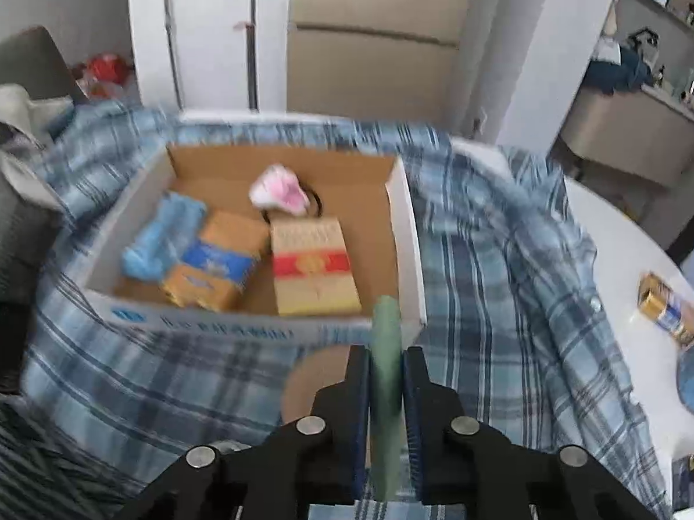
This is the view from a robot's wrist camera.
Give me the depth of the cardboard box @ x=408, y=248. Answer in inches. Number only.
10.6
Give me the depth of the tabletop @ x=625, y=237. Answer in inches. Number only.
15.4
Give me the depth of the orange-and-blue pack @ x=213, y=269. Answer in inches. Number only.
9.4
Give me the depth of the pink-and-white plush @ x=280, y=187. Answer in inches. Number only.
11.7
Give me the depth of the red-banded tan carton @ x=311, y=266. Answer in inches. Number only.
9.9
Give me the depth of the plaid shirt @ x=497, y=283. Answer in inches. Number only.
11.6
